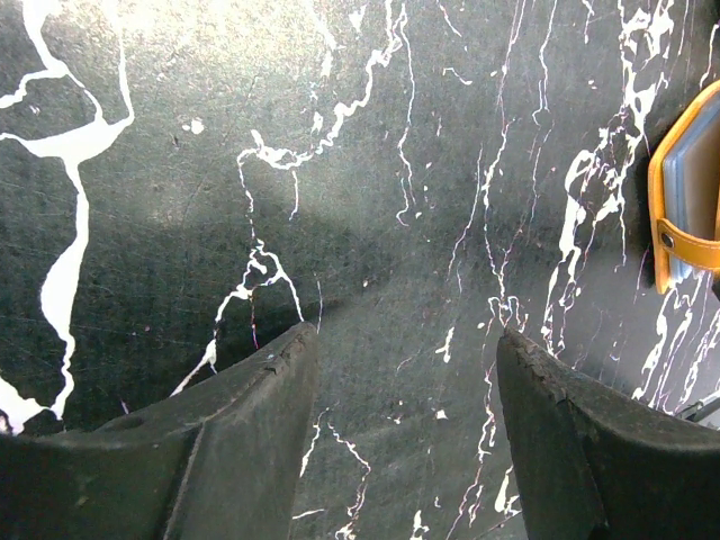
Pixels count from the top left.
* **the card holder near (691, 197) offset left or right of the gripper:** right 0.153m
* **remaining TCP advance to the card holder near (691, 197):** 0.118m
